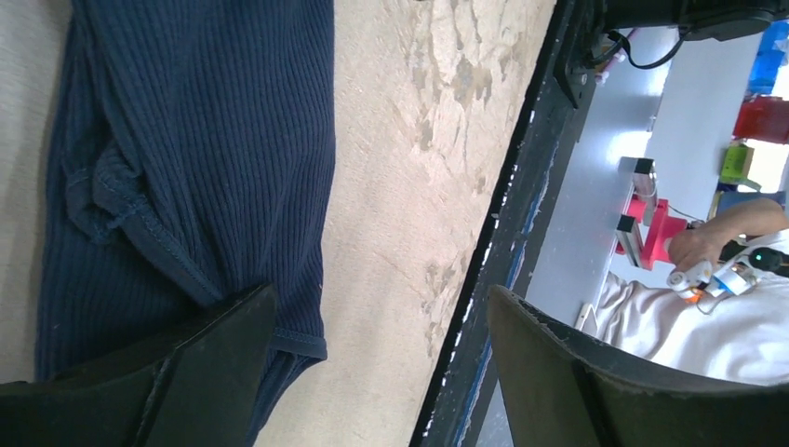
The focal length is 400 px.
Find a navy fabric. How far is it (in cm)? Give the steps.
Location: (190, 171)
Edges: (47, 208), (323, 221)
Size in pixels = √((323 − 47)² + (221 − 208)²) = 276 px
True size ≈ 8.0 cm
Distance = focal length × true size / size in pixels = 400 × 8.0 / 276 = 11.6 cm
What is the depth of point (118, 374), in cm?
6.9
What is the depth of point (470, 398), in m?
0.347
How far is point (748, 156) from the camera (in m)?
2.001
